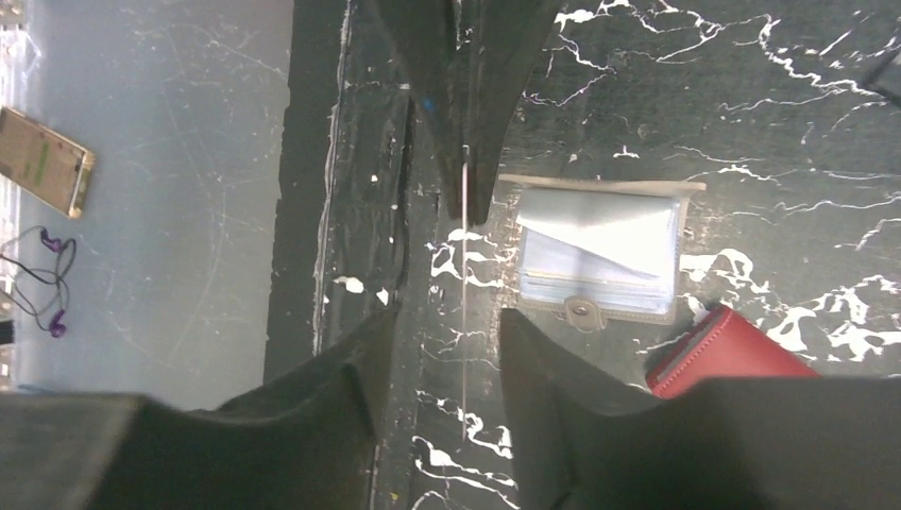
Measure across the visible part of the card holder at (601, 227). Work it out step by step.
Physical span ≈ 9.6 cm
Edges: (595, 328), (601, 180)
Span in pixels = sqrt((601 - 595)^2 + (328 - 180)^2) = 148 px
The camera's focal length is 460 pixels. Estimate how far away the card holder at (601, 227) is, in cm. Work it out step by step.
Distance = focal length * physical span / span in pixels = 460 * 9.6 / 148 = 29.8 cm
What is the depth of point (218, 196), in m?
0.436
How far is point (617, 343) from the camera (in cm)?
31.6
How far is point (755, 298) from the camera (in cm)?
28.6
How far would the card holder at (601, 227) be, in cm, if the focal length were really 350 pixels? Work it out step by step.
Distance = focal length * physical span / span in pixels = 350 * 9.6 / 148 = 22.7 cm
